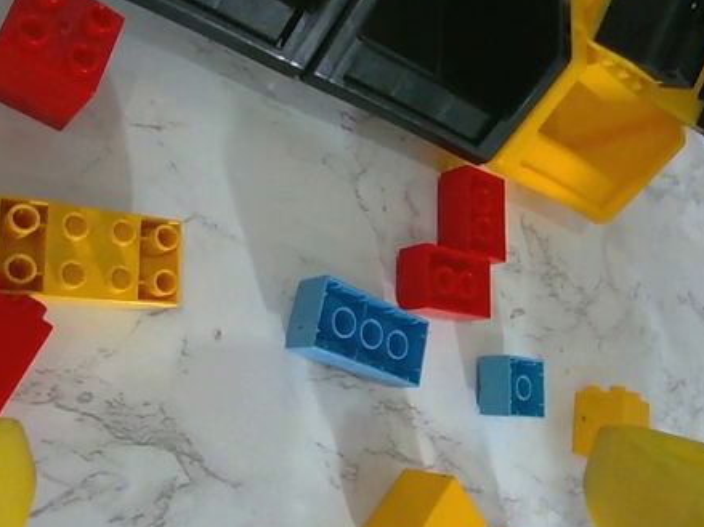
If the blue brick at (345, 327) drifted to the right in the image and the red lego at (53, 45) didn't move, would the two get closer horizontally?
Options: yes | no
no
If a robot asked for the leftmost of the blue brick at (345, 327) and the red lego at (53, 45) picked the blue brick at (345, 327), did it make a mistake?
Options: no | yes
yes
